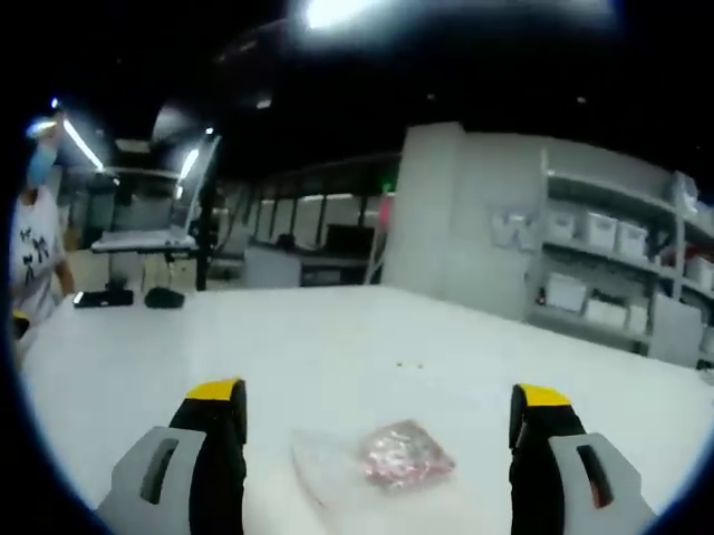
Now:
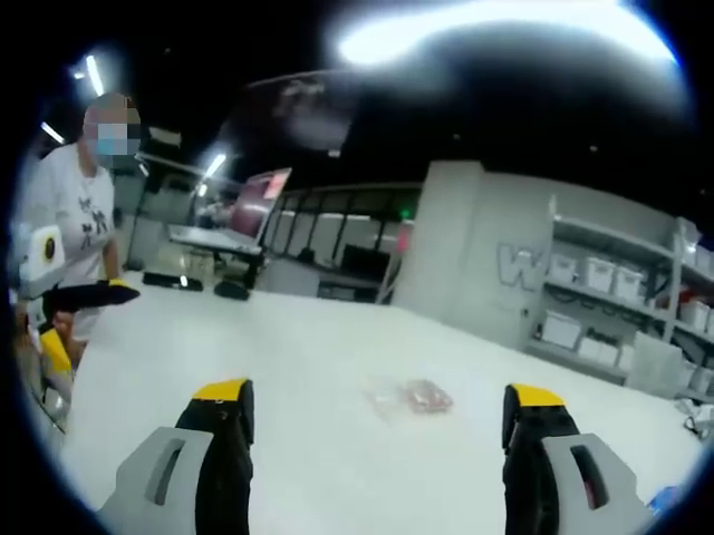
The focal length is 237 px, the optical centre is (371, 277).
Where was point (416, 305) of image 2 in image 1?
[406, 280]
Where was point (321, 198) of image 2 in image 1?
[298, 182]
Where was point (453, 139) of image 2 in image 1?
[427, 100]
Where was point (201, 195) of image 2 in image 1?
[178, 198]
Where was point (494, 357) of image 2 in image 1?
[504, 338]
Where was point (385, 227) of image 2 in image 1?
[367, 203]
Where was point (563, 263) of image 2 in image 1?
[561, 221]
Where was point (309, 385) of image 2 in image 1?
hidden
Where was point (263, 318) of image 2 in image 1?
[190, 328]
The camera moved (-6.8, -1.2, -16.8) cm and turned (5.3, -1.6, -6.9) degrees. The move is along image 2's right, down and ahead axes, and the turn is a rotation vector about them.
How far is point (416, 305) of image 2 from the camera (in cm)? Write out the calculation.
Same point in image 1: (406, 280)
Lens distortion: small
Corrected for the turn = (406, 280) rotated by (-5.3, 1.6, 6.9) degrees = (411, 307)
Shift in x = 411 − 416 = -5 px, too small to triangulate
Estimated depth ≈ 278.2 cm
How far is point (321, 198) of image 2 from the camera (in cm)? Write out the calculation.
Same point in image 1: (298, 182)
Lens distortion: too large to triangulate
Estimated depth ≈ 472.0 cm
